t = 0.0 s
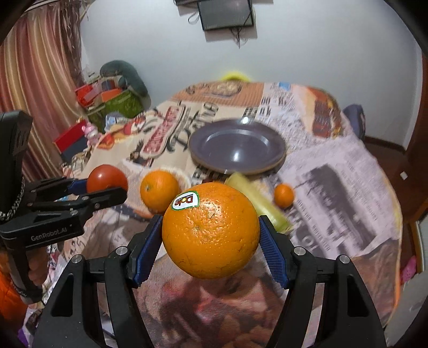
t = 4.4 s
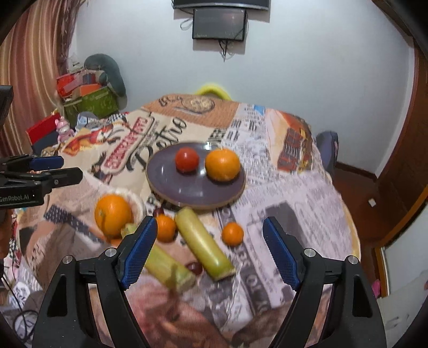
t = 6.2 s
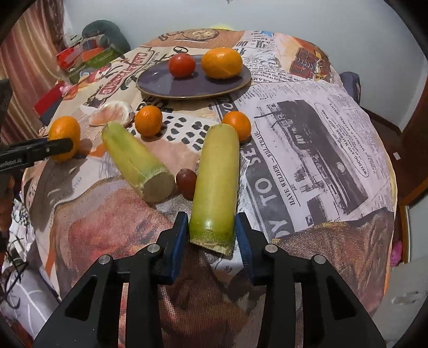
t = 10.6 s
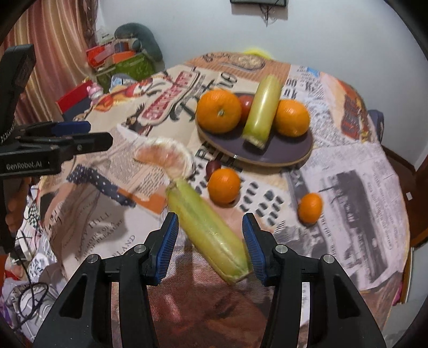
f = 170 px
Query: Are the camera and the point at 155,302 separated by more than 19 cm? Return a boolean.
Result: false
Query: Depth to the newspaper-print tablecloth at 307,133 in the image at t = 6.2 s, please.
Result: Seen from the camera, the newspaper-print tablecloth at 307,133 in the image at t = 6.2 s lies at a depth of 17.5 cm.
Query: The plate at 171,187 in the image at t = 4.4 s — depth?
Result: Measured from the camera, the plate at 171,187 in the image at t = 4.4 s is 29.4 cm away.
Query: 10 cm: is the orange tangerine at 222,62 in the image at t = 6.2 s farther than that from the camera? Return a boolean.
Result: true
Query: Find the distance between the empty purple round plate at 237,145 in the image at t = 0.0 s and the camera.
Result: Seen from the camera, the empty purple round plate at 237,145 in the image at t = 0.0 s lies at a depth of 32.8 cm.
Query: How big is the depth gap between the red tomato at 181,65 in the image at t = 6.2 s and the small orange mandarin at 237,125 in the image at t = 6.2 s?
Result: Compared with the small orange mandarin at 237,125 in the image at t = 6.2 s, the red tomato at 181,65 in the image at t = 6.2 s is farther from the lens by 6.7 cm.
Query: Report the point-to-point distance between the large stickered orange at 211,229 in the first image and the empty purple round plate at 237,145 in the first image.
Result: The actual distance between the large stickered orange at 211,229 in the first image and the empty purple round plate at 237,145 in the first image is close to 26.5 cm.
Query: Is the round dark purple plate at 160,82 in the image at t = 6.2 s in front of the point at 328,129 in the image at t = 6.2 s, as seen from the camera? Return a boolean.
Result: false
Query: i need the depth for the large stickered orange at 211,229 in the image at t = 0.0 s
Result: The large stickered orange at 211,229 in the image at t = 0.0 s is at a depth of 8.6 cm.
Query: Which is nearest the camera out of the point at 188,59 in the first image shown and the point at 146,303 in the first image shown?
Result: From the camera's viewpoint, the closer of the point at 188,59 in the first image shown and the point at 146,303 in the first image shown is the point at 146,303 in the first image shown.
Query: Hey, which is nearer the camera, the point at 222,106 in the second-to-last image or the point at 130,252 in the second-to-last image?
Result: Of the point at 222,106 in the second-to-last image and the point at 130,252 in the second-to-last image, the shallower in depth is the point at 130,252 in the second-to-last image.
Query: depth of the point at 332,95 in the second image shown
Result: Relative to the camera, the point at 332,95 in the second image shown sits at a depth of 99.2 cm.
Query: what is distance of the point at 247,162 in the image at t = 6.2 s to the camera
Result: The point at 247,162 in the image at t = 6.2 s appears at a camera distance of 16.4 cm.
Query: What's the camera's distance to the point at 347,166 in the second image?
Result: The point at 347,166 in the second image is at a depth of 135.8 cm.
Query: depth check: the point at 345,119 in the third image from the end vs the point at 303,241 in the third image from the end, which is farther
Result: Depth comparison of the point at 345,119 in the third image from the end and the point at 303,241 in the third image from the end: the farther is the point at 345,119 in the third image from the end.
